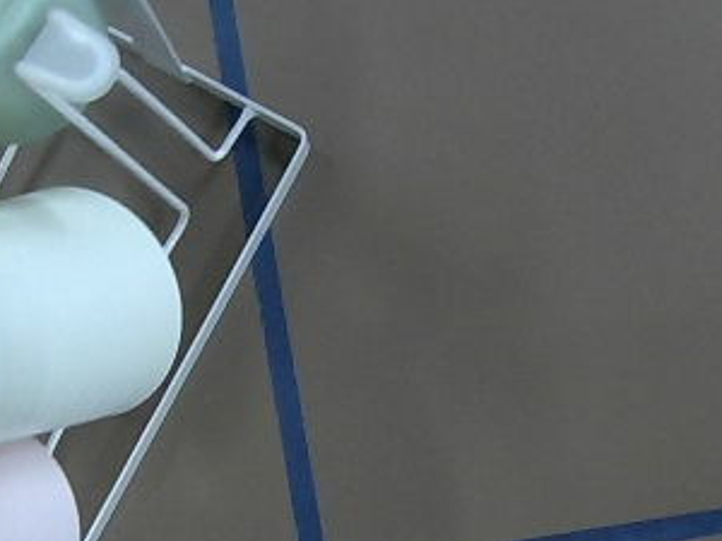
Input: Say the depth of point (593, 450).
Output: 42.4 centimetres
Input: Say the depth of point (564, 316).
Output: 43.3 centimetres
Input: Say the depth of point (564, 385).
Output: 42.9 centimetres
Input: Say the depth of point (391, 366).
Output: 43.3 centimetres
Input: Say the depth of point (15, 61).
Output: 30.8 centimetres
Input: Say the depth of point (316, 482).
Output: 42.7 centimetres
